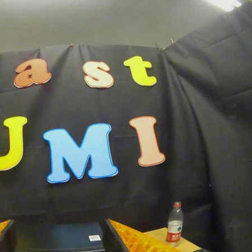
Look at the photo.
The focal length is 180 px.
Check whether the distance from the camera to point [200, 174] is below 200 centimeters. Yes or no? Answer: yes
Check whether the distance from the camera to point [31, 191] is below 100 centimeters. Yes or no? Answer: yes
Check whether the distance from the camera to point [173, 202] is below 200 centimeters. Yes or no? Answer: yes
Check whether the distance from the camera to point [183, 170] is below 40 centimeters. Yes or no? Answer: no
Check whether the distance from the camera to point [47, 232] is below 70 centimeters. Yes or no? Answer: yes
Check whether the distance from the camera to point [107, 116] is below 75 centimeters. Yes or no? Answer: no
